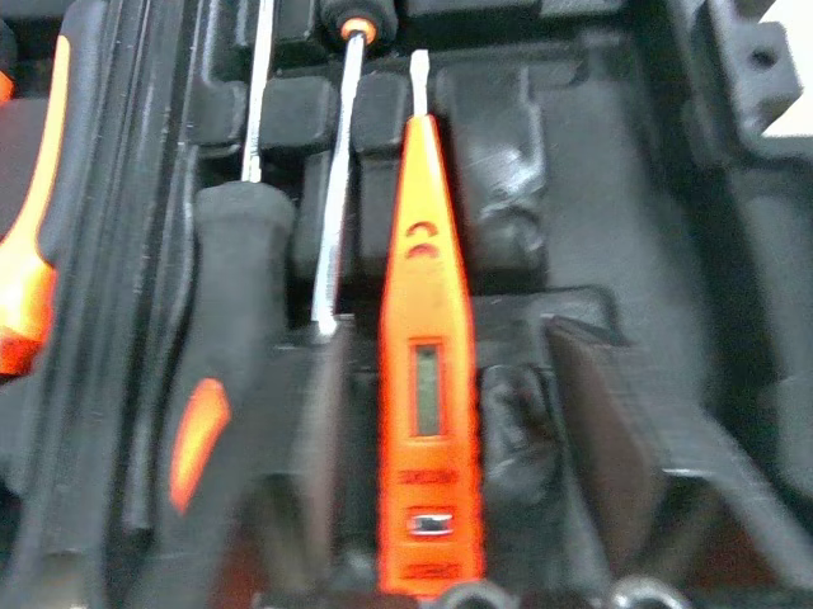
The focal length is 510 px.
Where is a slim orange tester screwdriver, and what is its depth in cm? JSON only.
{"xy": [430, 525], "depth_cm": 8.8}
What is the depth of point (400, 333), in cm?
9.9
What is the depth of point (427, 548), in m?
0.09
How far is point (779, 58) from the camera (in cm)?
10.1
